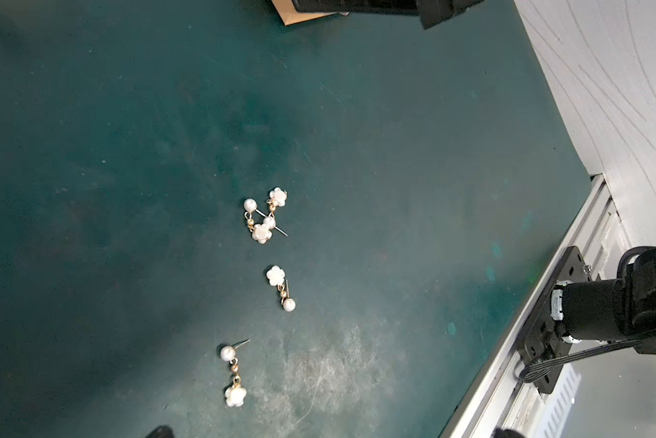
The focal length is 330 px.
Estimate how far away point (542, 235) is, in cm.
42.4
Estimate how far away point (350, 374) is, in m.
0.234
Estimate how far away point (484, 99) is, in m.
0.390
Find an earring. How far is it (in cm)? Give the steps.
Location: (276, 274)
Edges: (272, 267), (291, 311)
Apparent size = √((291 - 272)² + (311 - 267)²) = 48 px
Actual size ≈ 3.0 cm
Depth = focal length · actual size / apparent size = 330 · 3.0 / 48 = 20.6 cm
